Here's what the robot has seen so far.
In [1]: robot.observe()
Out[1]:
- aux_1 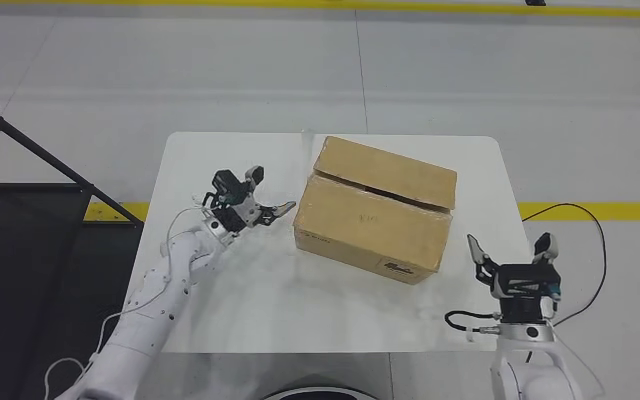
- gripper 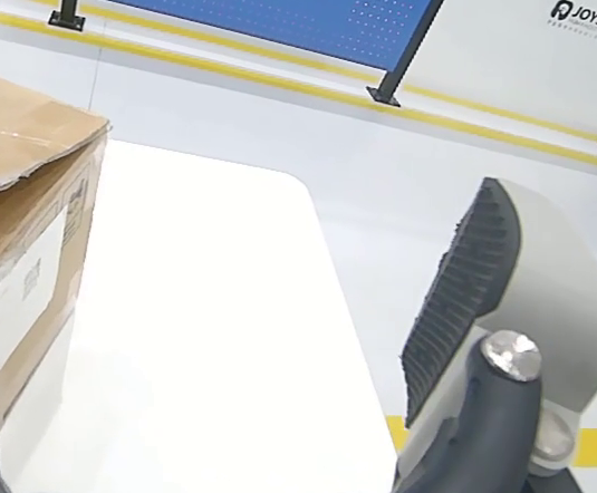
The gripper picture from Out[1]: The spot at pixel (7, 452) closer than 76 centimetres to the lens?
yes
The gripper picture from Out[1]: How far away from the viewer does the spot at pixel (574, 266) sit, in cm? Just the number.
9.2
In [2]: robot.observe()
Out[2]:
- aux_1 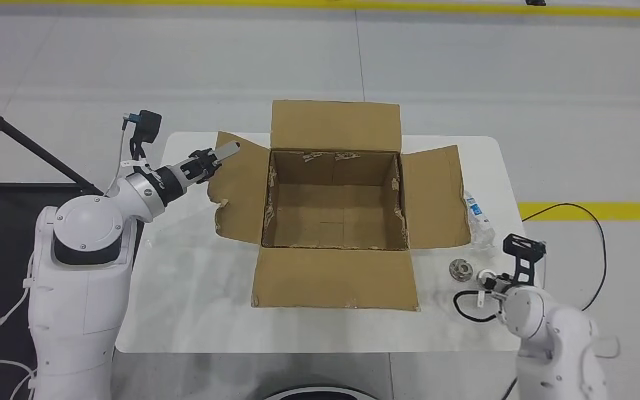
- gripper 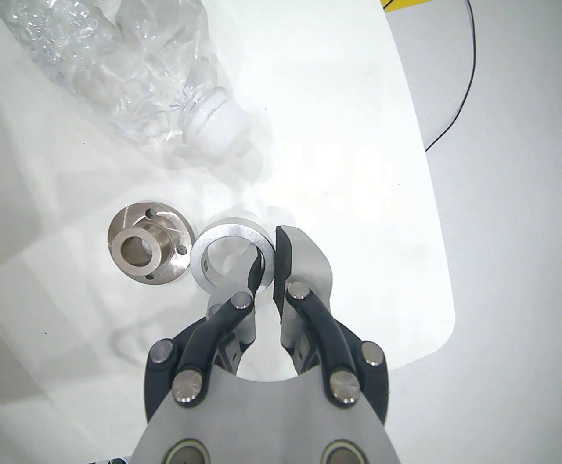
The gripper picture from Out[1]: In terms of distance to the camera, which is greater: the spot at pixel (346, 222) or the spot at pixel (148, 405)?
spot at pixel (346, 222)
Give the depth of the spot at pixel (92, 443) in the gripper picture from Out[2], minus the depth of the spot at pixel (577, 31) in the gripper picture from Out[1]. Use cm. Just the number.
-223.0
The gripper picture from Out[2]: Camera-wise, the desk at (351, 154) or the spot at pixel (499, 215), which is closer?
desk at (351, 154)
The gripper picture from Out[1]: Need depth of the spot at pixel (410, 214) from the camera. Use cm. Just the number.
182.4
